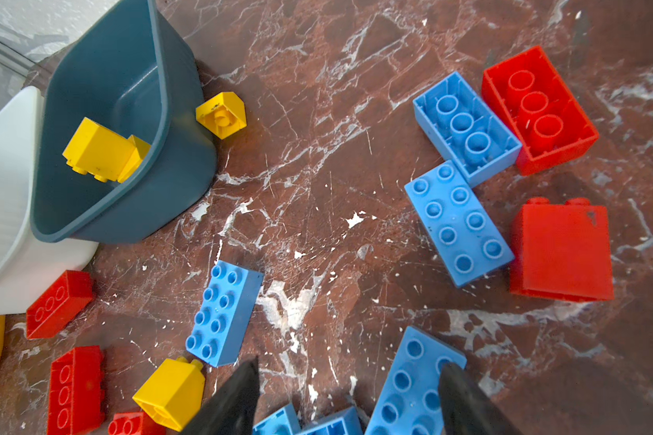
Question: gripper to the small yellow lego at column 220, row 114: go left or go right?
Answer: I'm going with left.

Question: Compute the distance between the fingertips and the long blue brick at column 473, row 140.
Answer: Estimated at 140 mm.

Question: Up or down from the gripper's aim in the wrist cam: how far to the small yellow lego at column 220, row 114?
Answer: Offset is 61 mm up.

